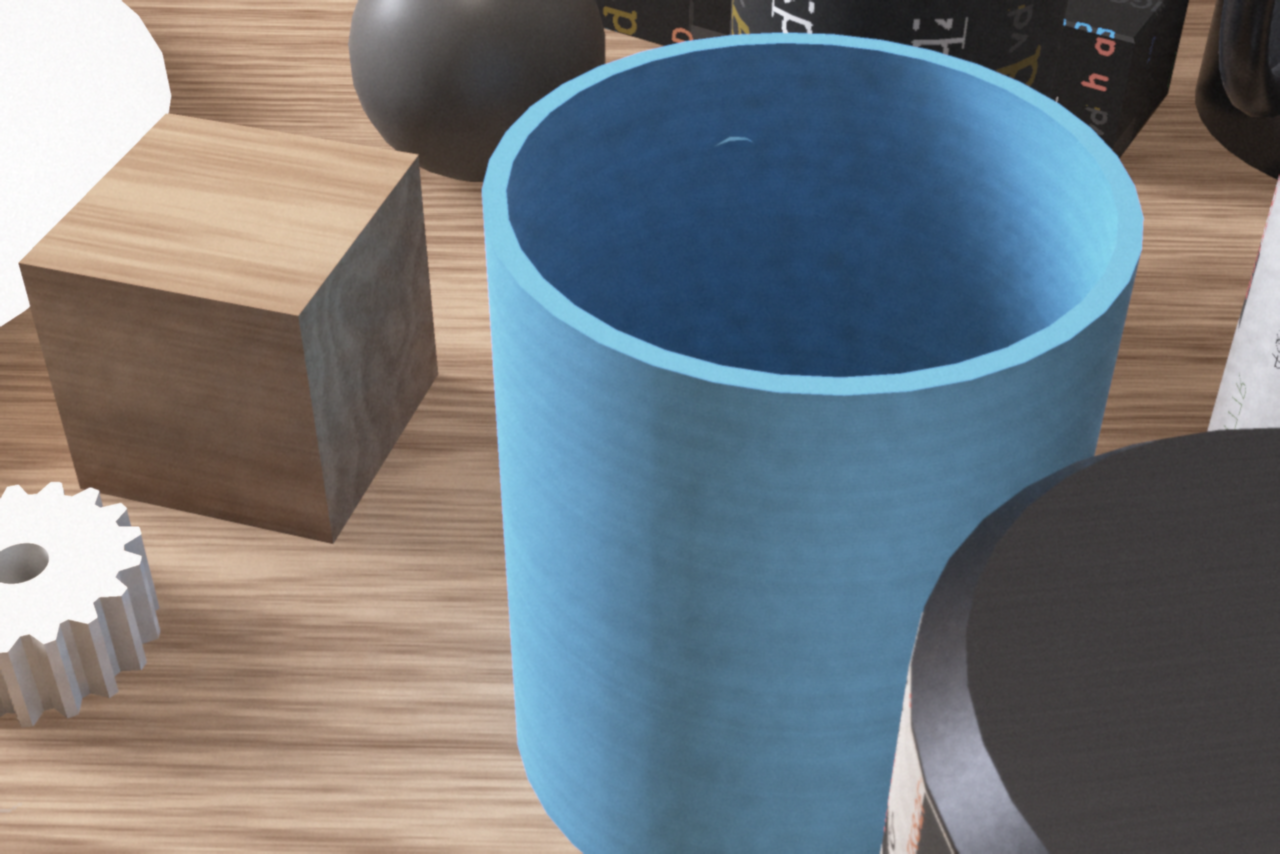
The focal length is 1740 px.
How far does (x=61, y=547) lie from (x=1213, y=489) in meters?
0.193

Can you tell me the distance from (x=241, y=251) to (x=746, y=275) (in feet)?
0.278

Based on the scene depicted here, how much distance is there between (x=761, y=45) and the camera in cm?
24.5

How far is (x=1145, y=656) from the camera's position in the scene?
141mm

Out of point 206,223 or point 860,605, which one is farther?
point 206,223

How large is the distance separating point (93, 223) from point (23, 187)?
0.302 ft

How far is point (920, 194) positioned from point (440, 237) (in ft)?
0.502

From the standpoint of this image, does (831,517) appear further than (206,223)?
No

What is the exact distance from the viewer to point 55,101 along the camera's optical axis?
403 millimetres

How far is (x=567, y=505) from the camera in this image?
0.702ft

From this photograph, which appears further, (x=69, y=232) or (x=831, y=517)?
(x=69, y=232)

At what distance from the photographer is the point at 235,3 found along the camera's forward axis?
0.466 m

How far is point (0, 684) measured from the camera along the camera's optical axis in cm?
27.4

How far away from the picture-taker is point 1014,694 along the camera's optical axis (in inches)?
5.45

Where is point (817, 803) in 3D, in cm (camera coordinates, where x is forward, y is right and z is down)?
(23.1, 2.4, 5.0)

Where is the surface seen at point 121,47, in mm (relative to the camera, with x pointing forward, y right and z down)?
(416, -124, -91)

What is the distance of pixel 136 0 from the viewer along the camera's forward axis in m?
0.467

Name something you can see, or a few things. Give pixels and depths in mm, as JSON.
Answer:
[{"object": "block", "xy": [238, 322], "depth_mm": 281}]
